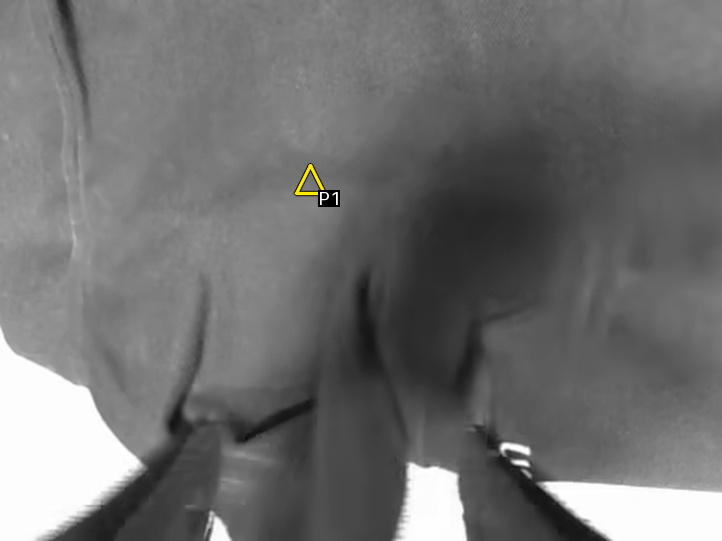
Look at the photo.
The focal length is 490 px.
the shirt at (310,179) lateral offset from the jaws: 0.4 in to the left.
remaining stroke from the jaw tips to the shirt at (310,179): 3.4 in.
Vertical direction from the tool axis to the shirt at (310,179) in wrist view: Up.
